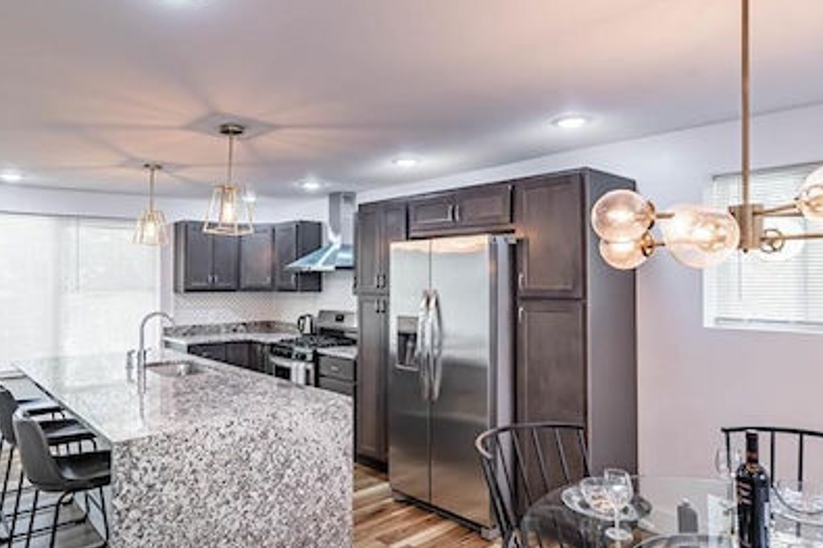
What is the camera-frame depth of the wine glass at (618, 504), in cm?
201.1
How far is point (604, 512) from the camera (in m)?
1.965
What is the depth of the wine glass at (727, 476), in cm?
190.0
